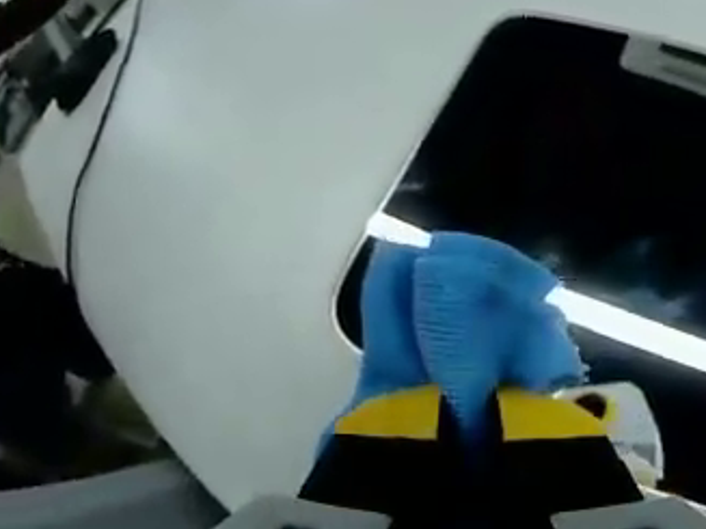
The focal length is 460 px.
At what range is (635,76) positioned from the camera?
13.9 cm

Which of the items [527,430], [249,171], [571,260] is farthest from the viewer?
[249,171]

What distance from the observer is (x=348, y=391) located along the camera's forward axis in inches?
6.31

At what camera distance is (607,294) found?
12.4cm

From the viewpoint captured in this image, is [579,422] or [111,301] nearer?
[579,422]

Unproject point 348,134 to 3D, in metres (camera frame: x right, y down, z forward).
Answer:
(-0.003, -0.058, 0.200)

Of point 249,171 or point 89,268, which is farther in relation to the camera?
point 89,268

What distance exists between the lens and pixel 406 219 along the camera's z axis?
0.547ft

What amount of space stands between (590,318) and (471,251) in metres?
0.047

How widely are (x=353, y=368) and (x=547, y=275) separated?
7.9 centimetres

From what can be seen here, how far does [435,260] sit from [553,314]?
3.5cm

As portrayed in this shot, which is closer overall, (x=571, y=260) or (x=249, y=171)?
(x=571, y=260)

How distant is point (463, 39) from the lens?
19.0 cm

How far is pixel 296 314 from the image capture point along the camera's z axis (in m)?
0.181

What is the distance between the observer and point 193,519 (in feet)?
0.563

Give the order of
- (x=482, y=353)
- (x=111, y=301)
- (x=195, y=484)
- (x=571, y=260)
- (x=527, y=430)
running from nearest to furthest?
(x=527, y=430), (x=482, y=353), (x=571, y=260), (x=195, y=484), (x=111, y=301)

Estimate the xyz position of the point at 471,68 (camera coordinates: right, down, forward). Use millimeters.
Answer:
(49, -83, 176)

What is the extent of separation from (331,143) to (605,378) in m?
0.150

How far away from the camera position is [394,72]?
202mm

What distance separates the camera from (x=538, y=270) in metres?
0.113

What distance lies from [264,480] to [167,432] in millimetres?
61

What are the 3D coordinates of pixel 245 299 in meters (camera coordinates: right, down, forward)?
(-0.047, 0.016, 0.196)

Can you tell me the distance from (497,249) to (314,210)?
0.099 metres
